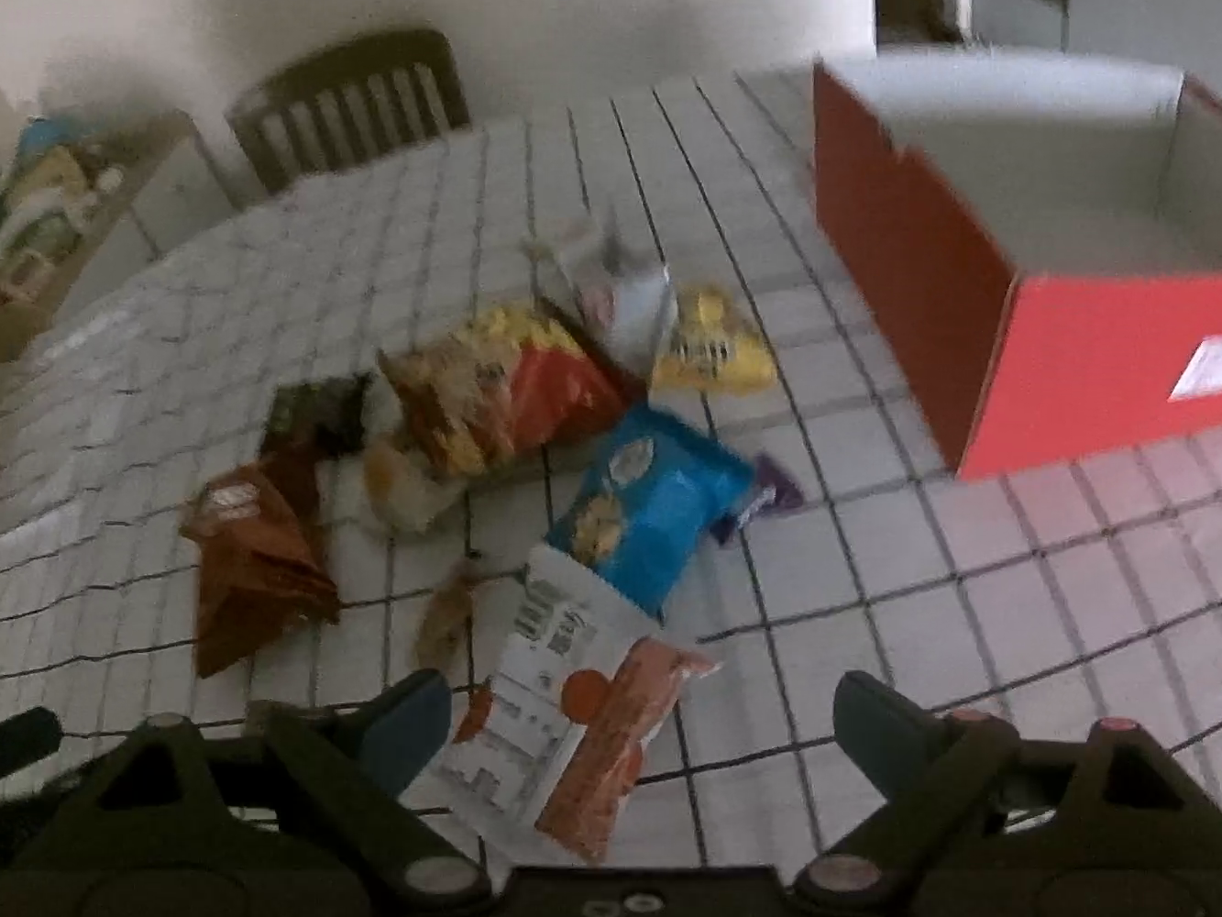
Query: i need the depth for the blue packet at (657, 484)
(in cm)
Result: 23.8 centimetres
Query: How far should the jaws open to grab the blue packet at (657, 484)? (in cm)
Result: 4.9 centimetres
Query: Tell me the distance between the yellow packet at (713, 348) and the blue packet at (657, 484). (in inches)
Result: 3.5 inches
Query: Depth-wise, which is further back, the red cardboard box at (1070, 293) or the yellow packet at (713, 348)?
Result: The yellow packet
